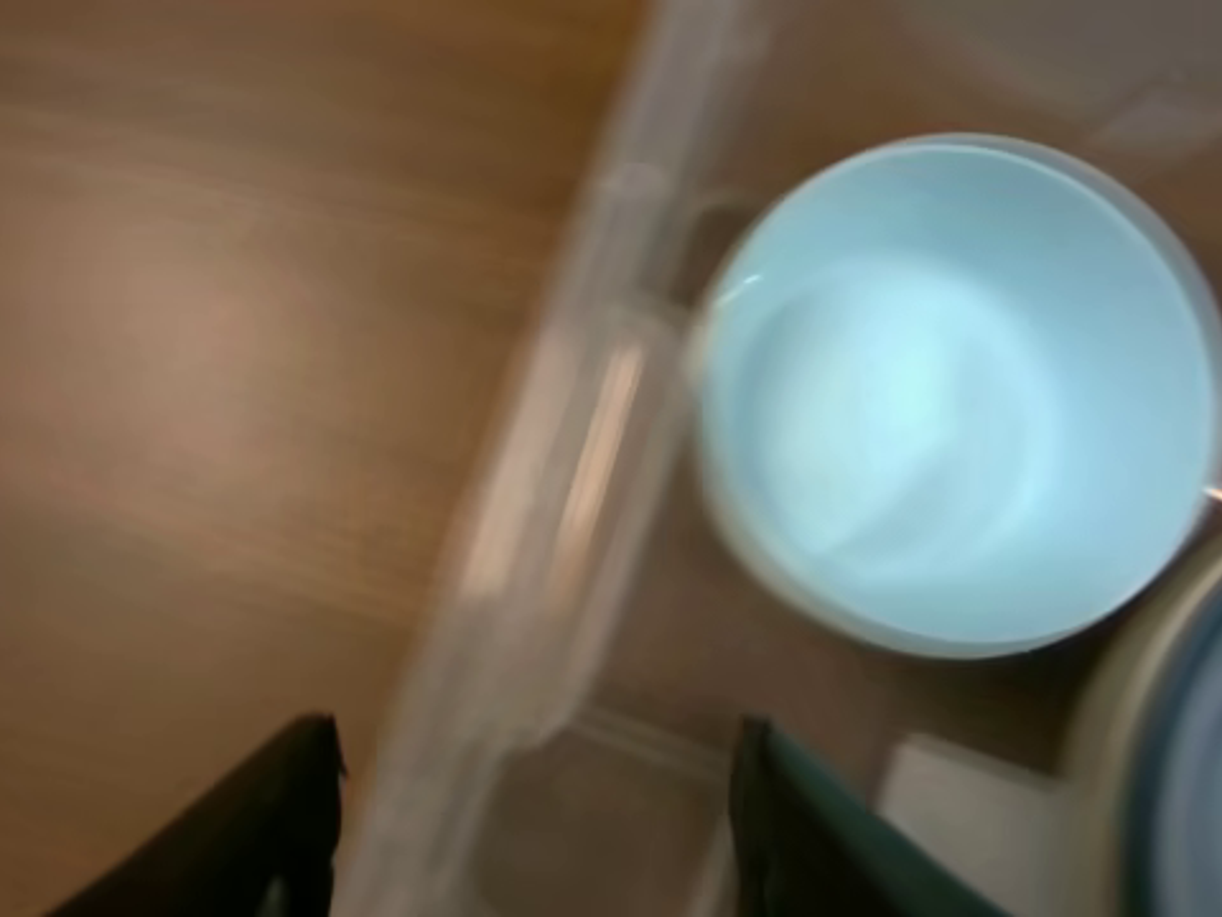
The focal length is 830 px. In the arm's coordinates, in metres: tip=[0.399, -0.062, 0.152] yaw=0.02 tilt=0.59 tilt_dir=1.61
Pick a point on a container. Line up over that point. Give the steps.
Container: pixel (604, 648)
Where the gripper would land: (544, 638)
Error right in the picture ≈ 0.019 m
Error up in the picture ≈ -0.002 m
Picture right, in the arm's axes = (cos(yaw), sin(yaw)) = (cos(0.02), sin(0.02)) = (1.000, 0.020)
Picture up, in the arm's axes = (-sin(yaw), cos(yaw)) = (-0.020, 1.000)
Move = error right * picture right + error up * picture up = 0.019 * (1.000, 0.020) + (-0.002) * (-0.020, 1.000) = (0.019, -0.002) m
New position = tip + move = (0.399, -0.062) + (0.019, -0.002) = (0.418, -0.064) m
Length of the move = sqrt(0.019^2 + (-0.002)^2) = 0.019 m
Lined up before moving (within 0.02 m)? 0.019 < 0.02, so yes
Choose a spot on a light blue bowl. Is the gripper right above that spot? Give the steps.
Light blue bowl: pixel (966, 390)
Where the gripper would land: (544, 638)
Error right in the picture ≈ 0.117 m
Error up in the picture ≈ 0.072 m
Picture right, in the arm's axes = (cos(yaw), sin(yaw)) = (cos(0.02), sin(0.02)) = (1.000, 0.020)
Picture up, in the arm's axes = (-sin(yaw), cos(yaw)) = (-0.020, 1.000)
Move = error right * picture right + error up * picture up = 0.117 * (1.000, 0.020) + 0.072 * (-0.020, 1.000) = (0.116, 0.074) m
New position = tip + move = (0.399, -0.062) + (0.116, 0.074) = (0.515, 0.012) m
Length of the move = sqrt(0.116^2 + 0.074^2) = 0.138 m
Lined up (within 0.02 m)? 0.138 >= 0.02, so no
